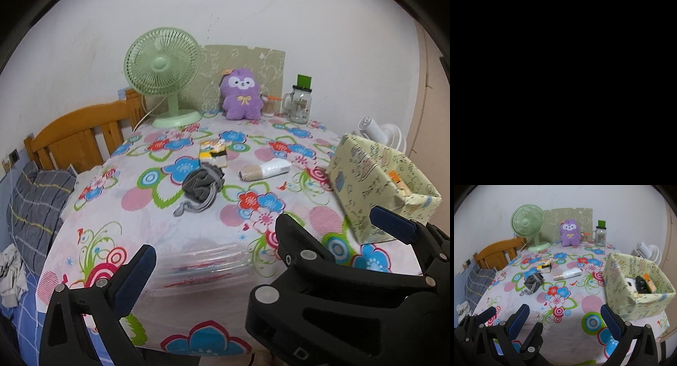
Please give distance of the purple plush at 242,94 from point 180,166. Just about 359 millimetres.
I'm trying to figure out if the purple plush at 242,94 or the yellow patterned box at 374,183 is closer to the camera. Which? That would be the yellow patterned box.
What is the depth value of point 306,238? Roughly 77 millimetres from the viewpoint.
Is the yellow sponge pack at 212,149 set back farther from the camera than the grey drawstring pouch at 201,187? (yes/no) yes
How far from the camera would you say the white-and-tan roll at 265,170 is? I'd say 279 millimetres.
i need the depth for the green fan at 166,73 Around 348 millimetres.
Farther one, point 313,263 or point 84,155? Point 84,155 lies farther out.
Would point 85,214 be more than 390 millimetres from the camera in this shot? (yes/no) no
